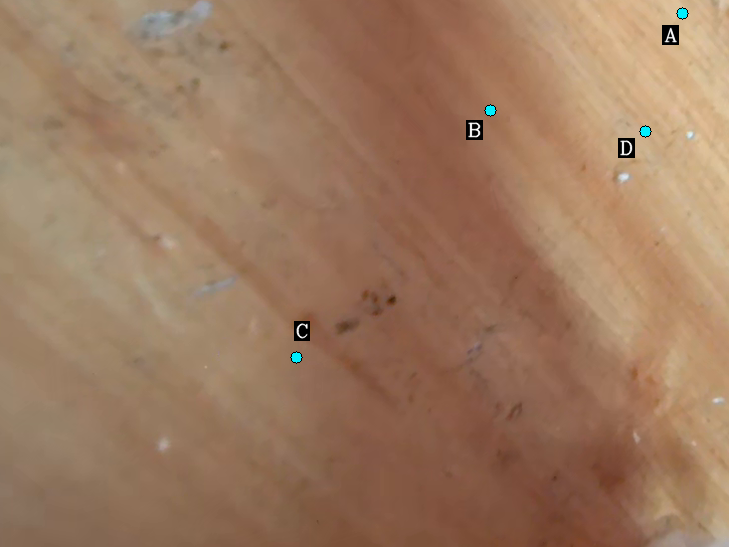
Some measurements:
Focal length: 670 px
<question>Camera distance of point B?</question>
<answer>12.6cm</answer>
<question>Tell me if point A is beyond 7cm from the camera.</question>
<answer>Yes</answer>
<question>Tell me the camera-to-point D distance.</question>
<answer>13.8cm</answer>
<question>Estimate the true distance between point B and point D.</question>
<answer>4.0cm</answer>
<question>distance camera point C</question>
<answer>10.9cm</answer>
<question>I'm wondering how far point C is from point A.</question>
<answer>11.6cm</answer>
